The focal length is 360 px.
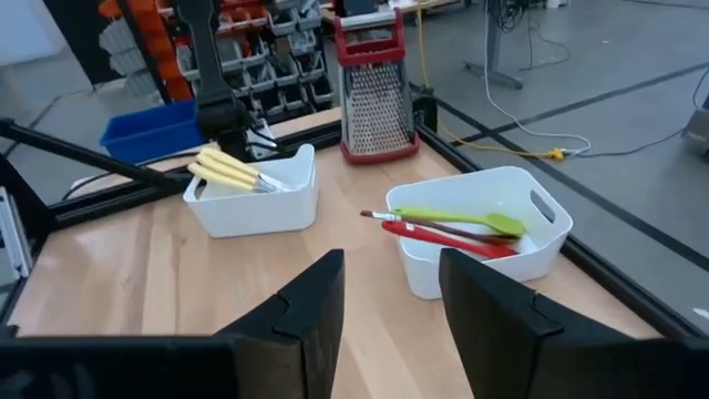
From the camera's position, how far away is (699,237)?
1521 millimetres

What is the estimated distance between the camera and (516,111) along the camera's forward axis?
8.659 ft

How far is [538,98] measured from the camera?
2.772 meters

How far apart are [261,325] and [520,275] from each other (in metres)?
0.427

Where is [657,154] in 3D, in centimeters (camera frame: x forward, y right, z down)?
(201.0, 171.7, -27.1)

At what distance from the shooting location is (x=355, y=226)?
0.563m

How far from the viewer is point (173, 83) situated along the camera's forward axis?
2.500m

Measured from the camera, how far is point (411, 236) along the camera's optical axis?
415mm

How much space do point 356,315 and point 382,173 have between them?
305 millimetres

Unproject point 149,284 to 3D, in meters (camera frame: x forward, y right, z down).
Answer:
(0.521, -0.304, 0.121)

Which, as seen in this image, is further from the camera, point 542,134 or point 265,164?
point 542,134

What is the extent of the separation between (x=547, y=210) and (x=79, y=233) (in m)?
0.772

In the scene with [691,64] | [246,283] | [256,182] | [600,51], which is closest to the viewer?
[246,283]

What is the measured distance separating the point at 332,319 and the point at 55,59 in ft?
18.583

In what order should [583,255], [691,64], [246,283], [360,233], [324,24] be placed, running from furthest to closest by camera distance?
[691,64] → [324,24] → [360,233] → [246,283] → [583,255]

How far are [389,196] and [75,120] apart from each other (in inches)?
162.88

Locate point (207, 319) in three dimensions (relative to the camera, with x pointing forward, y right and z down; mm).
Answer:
(460, -192, 152)

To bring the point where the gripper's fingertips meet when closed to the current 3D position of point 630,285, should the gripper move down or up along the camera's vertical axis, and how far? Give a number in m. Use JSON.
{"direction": "down", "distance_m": 0.075}

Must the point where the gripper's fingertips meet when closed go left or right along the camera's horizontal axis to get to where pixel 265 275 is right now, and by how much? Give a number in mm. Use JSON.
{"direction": "left", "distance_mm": 139}

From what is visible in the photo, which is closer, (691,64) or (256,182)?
(256,182)

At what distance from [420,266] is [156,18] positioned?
2551mm

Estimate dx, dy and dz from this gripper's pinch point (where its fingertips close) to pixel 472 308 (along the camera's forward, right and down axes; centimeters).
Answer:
(-2.8, 1.6, 0.6)

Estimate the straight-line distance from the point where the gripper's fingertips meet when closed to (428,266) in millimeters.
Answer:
295

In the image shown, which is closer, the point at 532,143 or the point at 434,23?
the point at 532,143

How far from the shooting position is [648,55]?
3131mm

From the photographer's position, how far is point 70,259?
1.930 feet

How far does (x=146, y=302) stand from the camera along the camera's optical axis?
49.5cm
